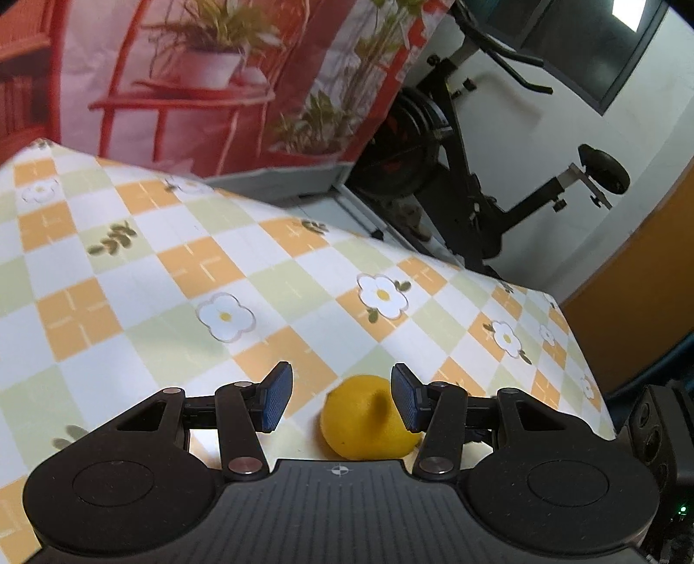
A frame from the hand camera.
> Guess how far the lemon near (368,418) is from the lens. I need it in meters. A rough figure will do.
Roughly 0.17 meters.
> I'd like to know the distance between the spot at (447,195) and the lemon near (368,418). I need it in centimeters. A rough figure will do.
About 114 centimeters apart.
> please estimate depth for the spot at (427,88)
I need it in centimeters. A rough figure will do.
Around 102 centimeters.
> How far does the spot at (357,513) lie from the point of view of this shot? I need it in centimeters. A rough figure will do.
That's 5 centimeters.
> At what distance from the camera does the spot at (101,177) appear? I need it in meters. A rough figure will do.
About 0.26 meters from the camera.
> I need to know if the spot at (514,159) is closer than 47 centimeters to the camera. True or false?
False.
